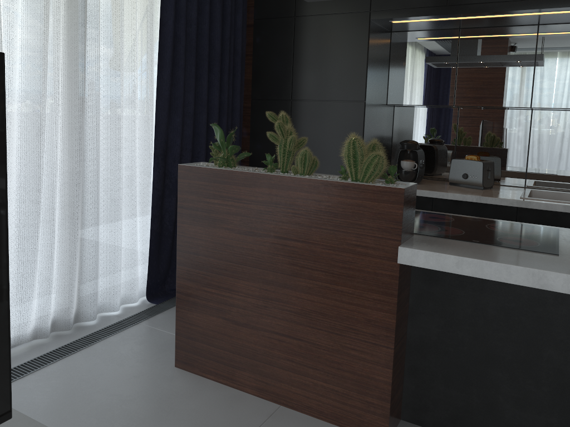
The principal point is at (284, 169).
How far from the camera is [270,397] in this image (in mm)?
2069

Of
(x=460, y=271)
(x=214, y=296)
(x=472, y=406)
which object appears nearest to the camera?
(x=460, y=271)

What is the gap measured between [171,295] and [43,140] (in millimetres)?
1350

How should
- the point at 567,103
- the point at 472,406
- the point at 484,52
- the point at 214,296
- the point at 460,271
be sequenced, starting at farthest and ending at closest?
the point at 484,52
the point at 567,103
the point at 214,296
the point at 472,406
the point at 460,271

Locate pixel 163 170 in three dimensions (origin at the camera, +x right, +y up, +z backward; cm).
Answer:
(-77, -1, -309)

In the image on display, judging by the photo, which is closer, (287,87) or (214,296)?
(214,296)

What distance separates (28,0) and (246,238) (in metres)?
1.53

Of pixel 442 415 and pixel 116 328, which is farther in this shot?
pixel 116 328

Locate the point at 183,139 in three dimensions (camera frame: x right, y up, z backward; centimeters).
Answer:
(-67, 20, -327)

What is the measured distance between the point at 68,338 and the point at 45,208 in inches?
27.5

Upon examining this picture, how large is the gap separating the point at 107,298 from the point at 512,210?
246 centimetres

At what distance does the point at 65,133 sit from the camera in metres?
2.56

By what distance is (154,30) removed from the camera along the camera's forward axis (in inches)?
118

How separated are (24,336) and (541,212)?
9.47 ft

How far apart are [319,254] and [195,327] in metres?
0.74

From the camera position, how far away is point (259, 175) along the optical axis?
2.01 metres

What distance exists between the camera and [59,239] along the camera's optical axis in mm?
2588

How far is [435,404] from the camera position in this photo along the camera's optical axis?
6.26 feet

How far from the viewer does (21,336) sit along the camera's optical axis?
241 centimetres

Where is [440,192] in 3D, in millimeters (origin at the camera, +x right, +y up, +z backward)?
(989, -143, -3127)

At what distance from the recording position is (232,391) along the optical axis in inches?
84.1

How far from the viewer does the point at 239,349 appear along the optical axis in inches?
83.8

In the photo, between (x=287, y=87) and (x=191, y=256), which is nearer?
(x=191, y=256)
